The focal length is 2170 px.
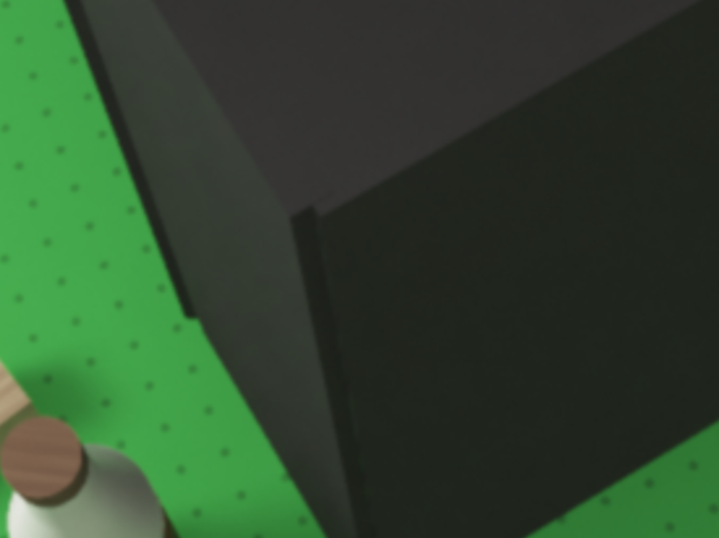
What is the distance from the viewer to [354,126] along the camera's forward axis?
52.2 centimetres

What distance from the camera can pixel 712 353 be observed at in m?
0.884

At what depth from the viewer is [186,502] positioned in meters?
1.018

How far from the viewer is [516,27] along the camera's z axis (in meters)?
0.529

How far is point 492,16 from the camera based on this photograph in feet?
1.739

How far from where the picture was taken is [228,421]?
40.56 inches

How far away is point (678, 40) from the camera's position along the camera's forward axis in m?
0.545

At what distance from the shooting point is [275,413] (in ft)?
2.908

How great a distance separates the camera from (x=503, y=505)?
2.999 ft
